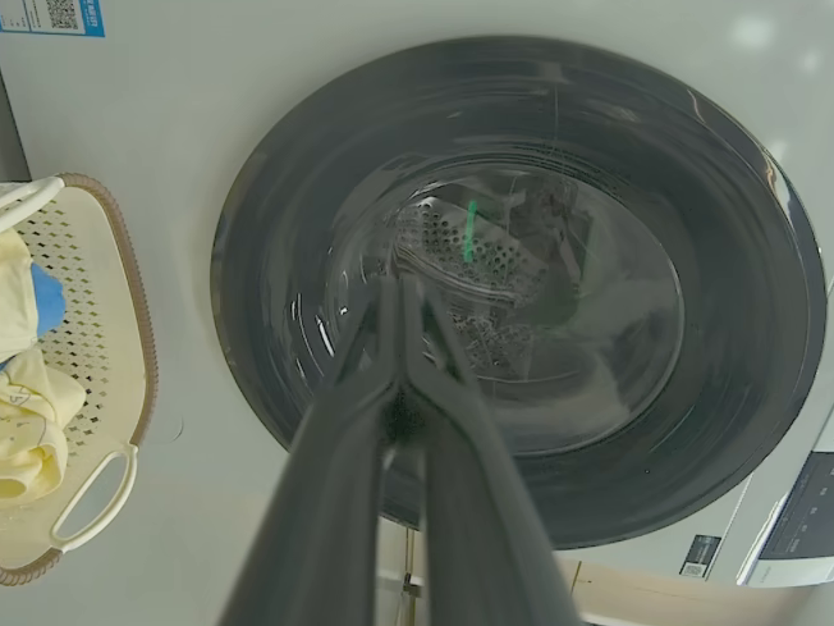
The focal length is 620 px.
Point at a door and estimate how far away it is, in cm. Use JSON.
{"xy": [292, 178], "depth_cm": 49.7}
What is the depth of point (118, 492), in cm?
58.5
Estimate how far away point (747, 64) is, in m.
0.419
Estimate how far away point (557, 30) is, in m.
0.430
